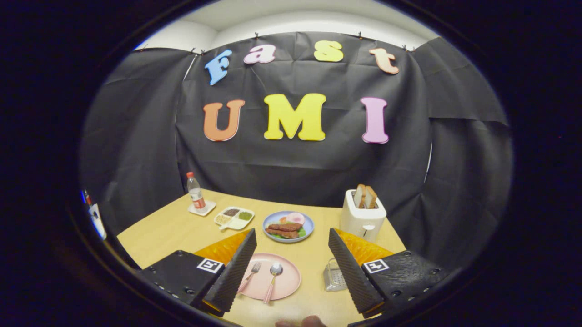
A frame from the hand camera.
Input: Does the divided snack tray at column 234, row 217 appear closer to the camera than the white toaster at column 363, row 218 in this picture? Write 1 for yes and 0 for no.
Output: 0
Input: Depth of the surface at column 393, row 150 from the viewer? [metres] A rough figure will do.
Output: ~0.69 m.
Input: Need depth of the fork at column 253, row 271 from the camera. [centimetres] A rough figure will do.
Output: ~29 cm.
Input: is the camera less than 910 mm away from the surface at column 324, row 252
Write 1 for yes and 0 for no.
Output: 1
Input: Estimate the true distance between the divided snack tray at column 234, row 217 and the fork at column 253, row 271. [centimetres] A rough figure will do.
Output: ~31 cm.
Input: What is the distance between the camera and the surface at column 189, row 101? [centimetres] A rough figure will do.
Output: ~80 cm.
